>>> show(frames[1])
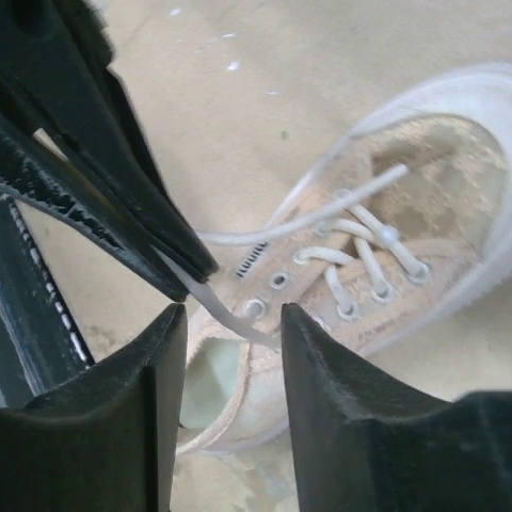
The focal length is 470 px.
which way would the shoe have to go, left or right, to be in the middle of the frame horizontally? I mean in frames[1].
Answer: Left.
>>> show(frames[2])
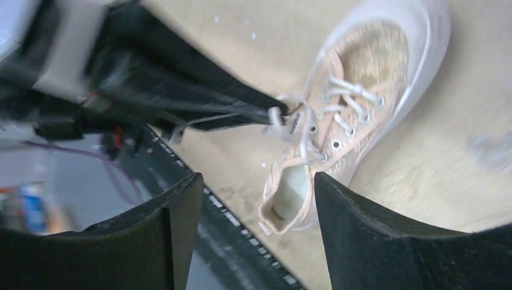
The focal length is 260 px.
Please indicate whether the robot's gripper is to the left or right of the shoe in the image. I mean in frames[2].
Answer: Left.
